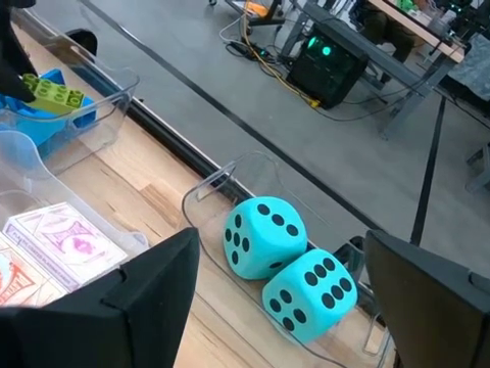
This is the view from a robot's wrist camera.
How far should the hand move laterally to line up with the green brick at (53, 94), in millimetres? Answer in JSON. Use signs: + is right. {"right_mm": -238}
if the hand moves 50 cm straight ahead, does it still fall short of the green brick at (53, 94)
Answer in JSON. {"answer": false}
